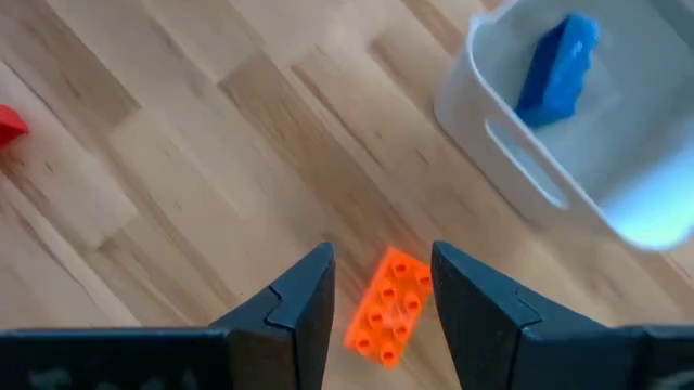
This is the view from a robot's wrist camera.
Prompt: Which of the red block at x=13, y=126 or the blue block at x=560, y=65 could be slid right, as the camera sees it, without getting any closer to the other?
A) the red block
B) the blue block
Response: B

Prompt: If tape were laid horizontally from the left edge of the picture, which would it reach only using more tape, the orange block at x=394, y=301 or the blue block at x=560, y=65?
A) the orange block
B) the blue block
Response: B

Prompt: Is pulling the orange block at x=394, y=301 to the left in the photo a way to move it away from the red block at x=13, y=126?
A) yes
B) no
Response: B

